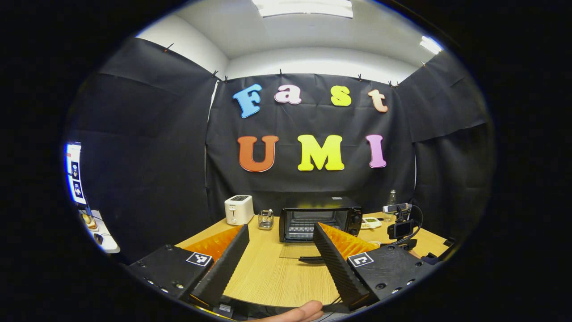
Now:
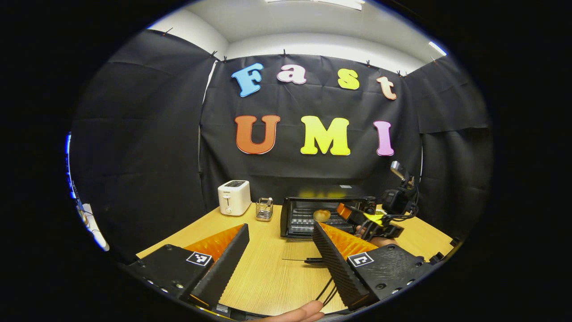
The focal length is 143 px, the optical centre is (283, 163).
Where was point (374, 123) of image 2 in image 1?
[367, 137]
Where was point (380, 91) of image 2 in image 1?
[371, 105]
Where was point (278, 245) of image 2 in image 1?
[277, 248]
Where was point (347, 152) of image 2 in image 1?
[341, 167]
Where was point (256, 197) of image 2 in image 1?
[258, 210]
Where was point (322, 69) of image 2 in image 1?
[316, 88]
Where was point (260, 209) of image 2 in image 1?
[262, 219]
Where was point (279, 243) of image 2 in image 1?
[278, 247]
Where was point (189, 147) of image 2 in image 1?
[196, 164]
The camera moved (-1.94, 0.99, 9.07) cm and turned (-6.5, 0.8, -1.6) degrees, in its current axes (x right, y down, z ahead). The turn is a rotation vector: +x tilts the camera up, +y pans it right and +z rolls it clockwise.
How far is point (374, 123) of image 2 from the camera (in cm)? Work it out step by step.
Match in image 1: (367, 137)
Lens distortion: too large to triangulate
Depth by eye ≈ 81.9 cm
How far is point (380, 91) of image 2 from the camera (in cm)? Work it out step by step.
Match in image 1: (371, 105)
Lens distortion: too large to triangulate
Depth by eye ≈ 82.0 cm
